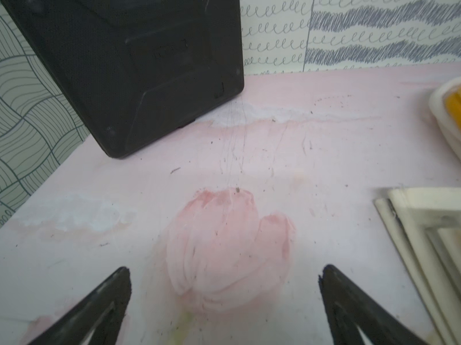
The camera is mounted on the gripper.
### Along the hand's own axes, what displacement gets it to the black case at (142, 61)?
[A] right 9.0 cm, up 8.9 cm and forward 17.4 cm
[B] left 9.0 cm, up 8.9 cm and forward 17.4 cm
[C] right 9.0 cm, down 8.9 cm and forward 17.4 cm
[D] left 9.0 cm, down 8.9 cm and forward 17.4 cm
[B] left 9.0 cm, up 8.9 cm and forward 17.4 cm

